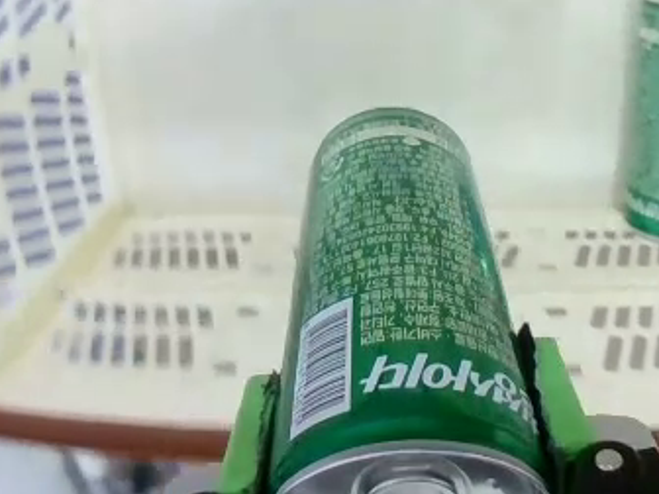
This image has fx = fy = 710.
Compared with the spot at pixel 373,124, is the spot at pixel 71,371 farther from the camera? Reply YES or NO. YES.
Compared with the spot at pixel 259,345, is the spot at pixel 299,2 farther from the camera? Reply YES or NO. YES.
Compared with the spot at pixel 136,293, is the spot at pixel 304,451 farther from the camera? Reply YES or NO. NO.
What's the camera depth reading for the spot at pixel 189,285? ~369 millimeters.
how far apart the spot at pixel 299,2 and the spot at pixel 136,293 ~179 millimeters.
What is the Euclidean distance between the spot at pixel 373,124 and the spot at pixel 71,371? ~191 millimeters.
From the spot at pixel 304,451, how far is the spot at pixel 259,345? ~206 millimeters.
